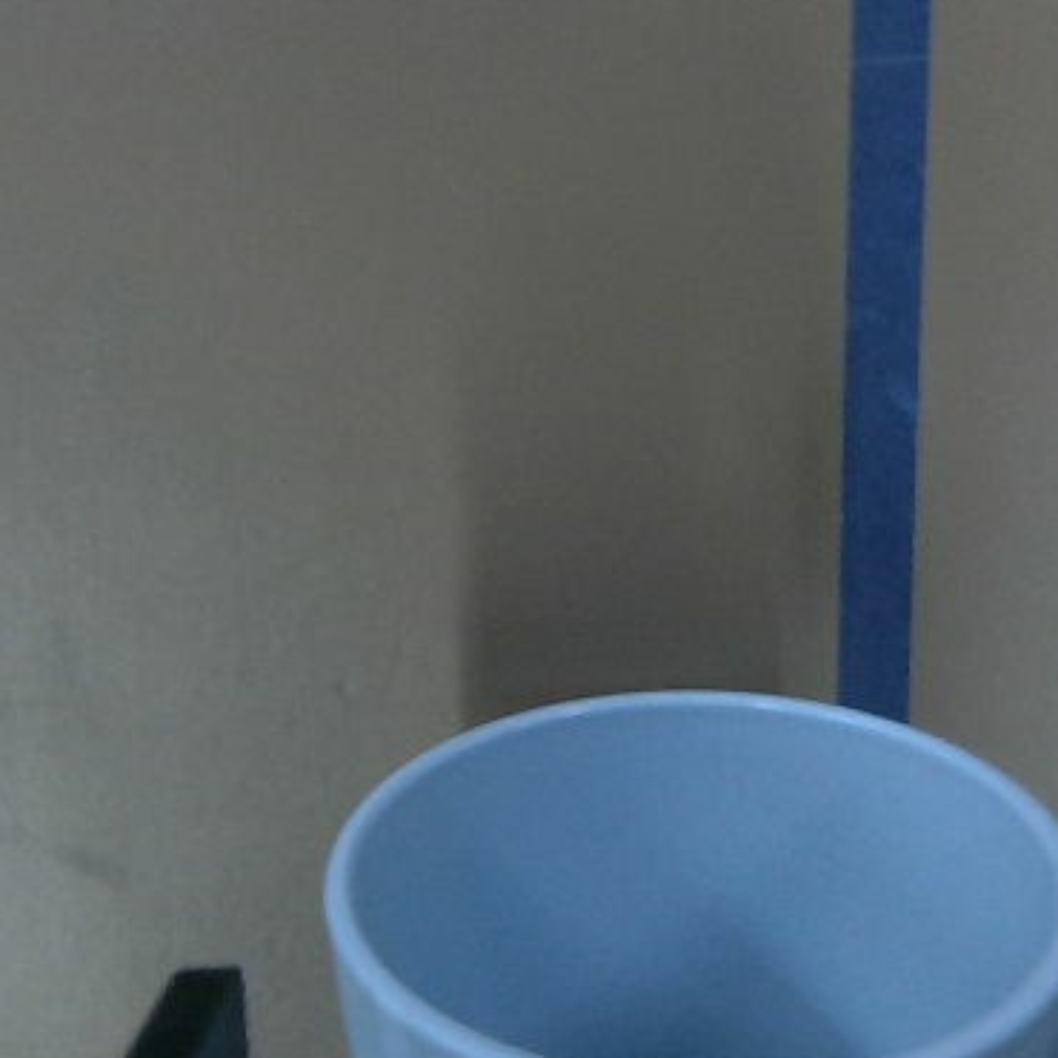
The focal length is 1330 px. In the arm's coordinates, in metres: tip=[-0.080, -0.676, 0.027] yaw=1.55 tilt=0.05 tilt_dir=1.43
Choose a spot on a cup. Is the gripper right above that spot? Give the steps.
Cup: pixel (673, 942)
Going straight down, the gripper lands at: (637, 943)
Gap right in the image ≈ 0.005 m
Gap up in the image ≈ -0.001 m
Image right, in the arm's axes = (cos(yaw), sin(yaw)) = (cos(1.55), sin(1.55)) = (0.021, 1.000)
Image up, in the arm's axes = (-sin(yaw), cos(yaw)) = (-1.000, 0.021)
Move = gap right × image right + gap up × image up = 0.005 × (0.021, 1.000) + (-0.001) × (-1.000, 0.021) = (0.001, 0.005) m
New position = tip + move = (-0.080, -0.676) + (0.001, 0.005) = (-0.079, -0.671) m
Distance to move = √(0.001² + 0.005²) = 0.005 m
Lined up (within 0.02 m)? 0.005 < 0.02, so yes
